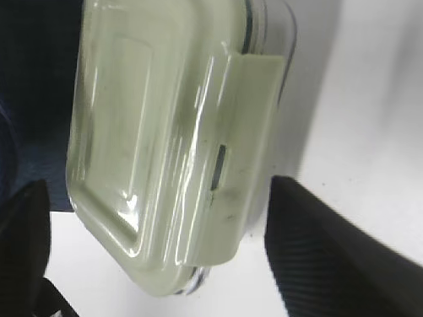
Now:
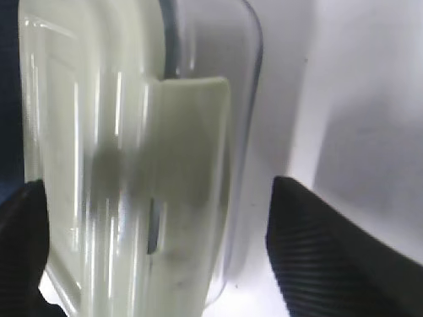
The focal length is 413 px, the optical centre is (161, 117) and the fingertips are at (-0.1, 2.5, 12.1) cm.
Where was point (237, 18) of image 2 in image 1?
[278, 16]
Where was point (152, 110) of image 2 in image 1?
[232, 76]
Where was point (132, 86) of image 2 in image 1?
[217, 58]
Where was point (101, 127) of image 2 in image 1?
[183, 90]
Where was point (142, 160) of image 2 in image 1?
[220, 115]
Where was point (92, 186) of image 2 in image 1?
[165, 138]
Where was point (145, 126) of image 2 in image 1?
[225, 88]
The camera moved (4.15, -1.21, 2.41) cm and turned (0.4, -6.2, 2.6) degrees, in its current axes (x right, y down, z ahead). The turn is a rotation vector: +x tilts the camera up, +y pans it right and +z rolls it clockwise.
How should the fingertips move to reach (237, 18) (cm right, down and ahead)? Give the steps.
Same point in image 1: (278, 16)
Lens distortion: small
With the camera's turn undone = (278, 16) rotated by (-0.4, 6.2, -2.6) degrees = (323, 9)
Shift in x = 323 - 237 = 86 px
Pixels from centre = 323 - 161 = 162 px
Depth = (focal length × move right - pixels from centre × move ahead) / shift = (413 × 4.15 - 162 × 2.41) / 86 = (1713.95 - 390.42) / 86 = 1323.53 / 86 = 15.4 cm
Right of the camera = (x - centre x) × depth / focal length = (237 - 161) × 15.4 / 413 = 2.8 cm
Down from the camera = (y - centre y) × depth / focal length = (18 - 117) × 15.4 / 413 = -3.7 cm
Offset = (right, down, depth) - fingertips = (2.8, -3.7, 15.4) - (-0.1, 2.5, 12.1) = (2.9, -6.2, 3.3) cm
Would closing now pinch that exact spot? no
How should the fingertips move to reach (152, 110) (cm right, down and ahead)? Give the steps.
Same point in image 1: (232, 76)
Lens distortion: small
With the camera's turn undone = (232, 76) rotated by (-0.4, 6.2, -2.6) degrees = (277, 74)
Shift in x = 277 - 152 = 125 px
Pixels from centre = 277 - 161 = 116 px
Depth = (focal length × move right - pixels from centre × move ahead) / shift = (413 × 4.15 - 116 × 2.41) / 125 = (1713.95 - 279.56) / 125 = 1434.39 / 125 = 11.5 cm
Right of the camera = (x - centre x) × depth / focal length = (152 - 161) × 11.5 / 413 = -0.3 cm
Down from the camera = (y - centre y) × depth / focal length = (110 - 117) × 11.5 / 413 = -0.2 cm
Offset = (right, down, depth) - fingertips = (-0.3, -0.2, 11.5) - (-0.1, 2.5, 12.1) = (-0.2, -2.7, -0.6) cm
Would closing now pinch that exact spot? no
